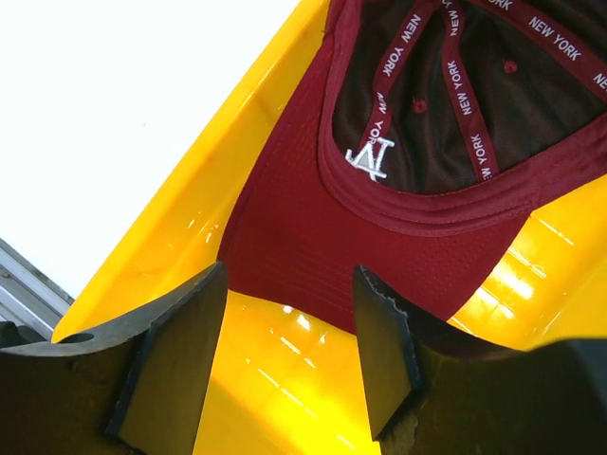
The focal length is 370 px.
1. If the red hat at 429,128 swapped spots with whatever lies at the centre of the frame, would the centre item head left or right?
[A] right
[B] left
A
2. Which side of the image, right or left, is farther from the red hat at 429,128?
[A] left
[B] right
A
